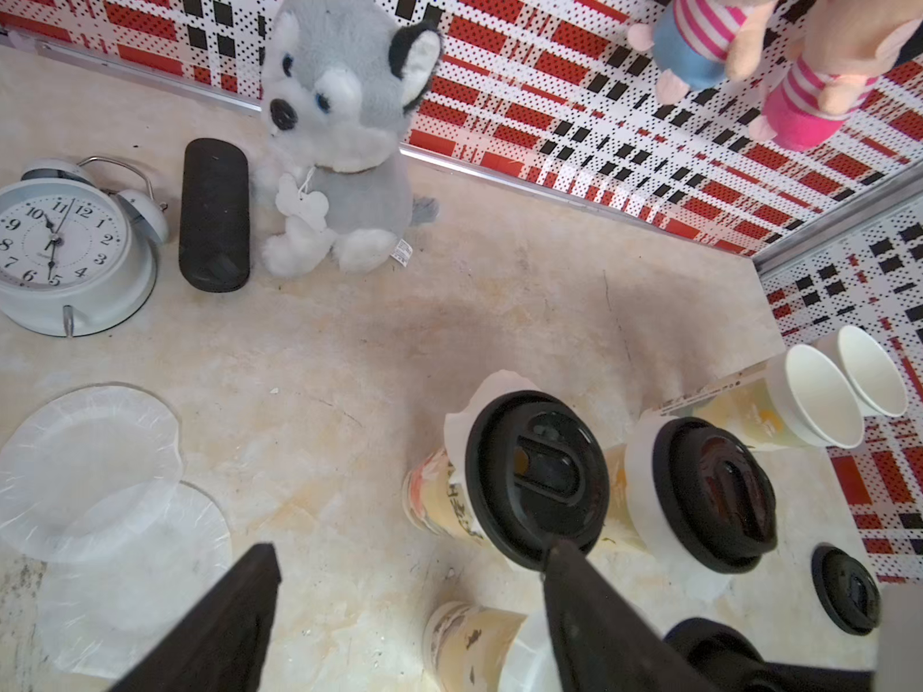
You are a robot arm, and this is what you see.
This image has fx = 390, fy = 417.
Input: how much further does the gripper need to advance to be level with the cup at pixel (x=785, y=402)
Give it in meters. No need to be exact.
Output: 0.21 m.
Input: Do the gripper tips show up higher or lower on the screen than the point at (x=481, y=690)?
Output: Higher.
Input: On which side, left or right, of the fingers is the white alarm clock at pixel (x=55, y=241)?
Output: Left.
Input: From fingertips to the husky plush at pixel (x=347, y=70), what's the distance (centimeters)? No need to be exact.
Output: 27 cm.
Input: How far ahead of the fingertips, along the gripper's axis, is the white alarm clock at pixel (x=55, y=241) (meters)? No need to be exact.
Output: 0.24 m.
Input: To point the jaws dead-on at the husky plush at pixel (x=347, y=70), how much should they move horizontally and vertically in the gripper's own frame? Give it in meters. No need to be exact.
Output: Left 0.04 m, up 0.12 m.
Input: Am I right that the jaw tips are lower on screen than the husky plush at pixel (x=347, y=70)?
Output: Yes.
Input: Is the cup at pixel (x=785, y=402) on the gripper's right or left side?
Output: Right.
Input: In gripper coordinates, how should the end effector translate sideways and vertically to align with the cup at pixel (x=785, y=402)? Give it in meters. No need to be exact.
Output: Right 0.32 m, down 0.11 m.
